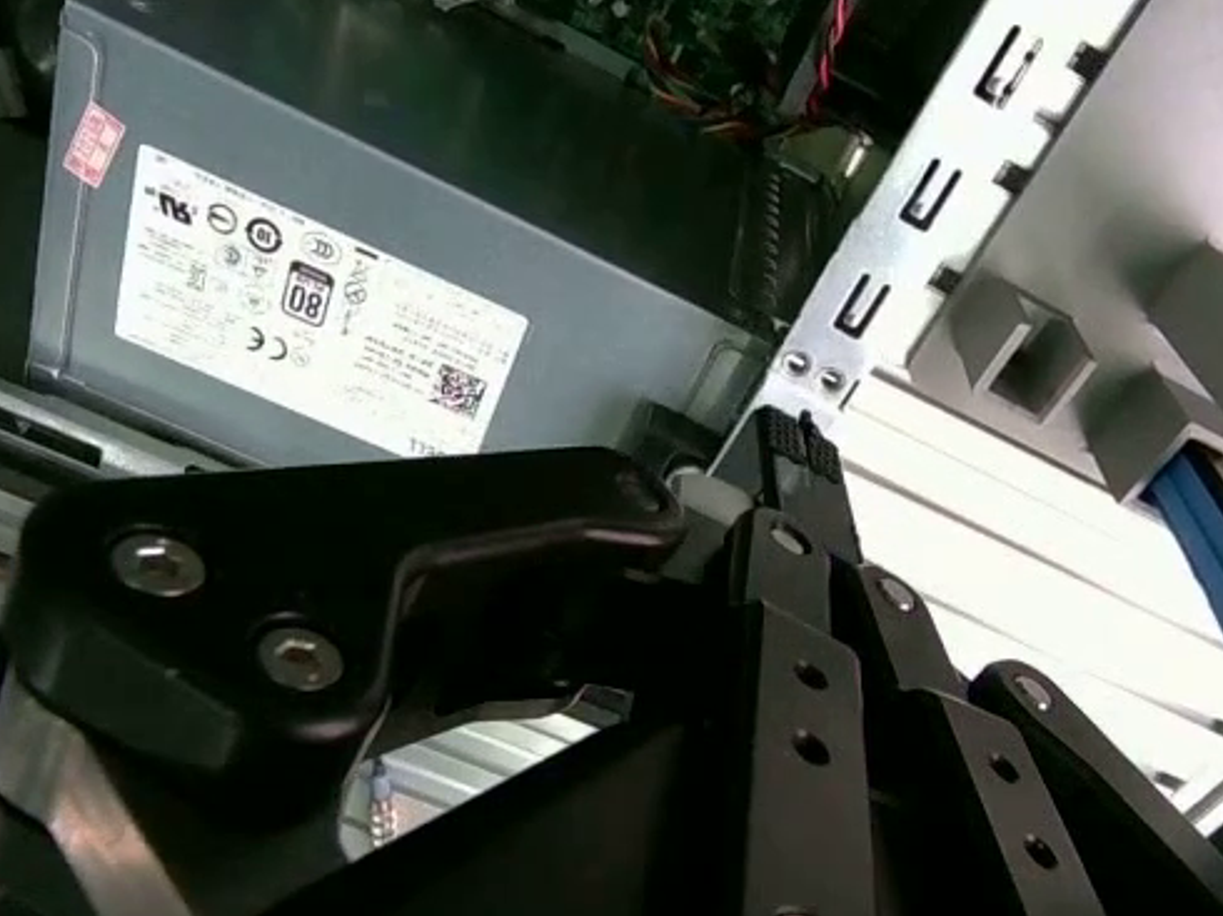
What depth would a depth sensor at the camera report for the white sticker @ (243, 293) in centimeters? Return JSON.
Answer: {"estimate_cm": 19.7}
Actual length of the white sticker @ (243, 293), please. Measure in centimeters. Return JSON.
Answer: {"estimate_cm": 7.7}
